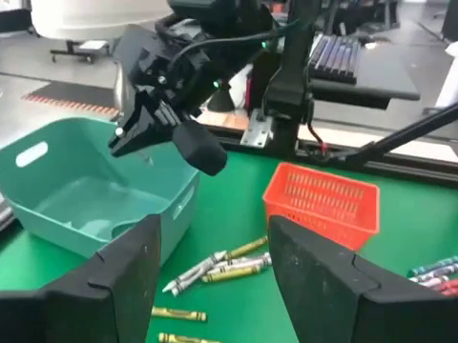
Operator: How much up or down, in tool terms, separates the jaws' aim from the yellow-green crayon @ (192, 315)? Use inches.
Robot: 9 in down.
Operator: Advance the TCP 4.4 in along its approach direction: would it remain short of the yellow-green crayon @ (192, 315)?
Robot: Yep.
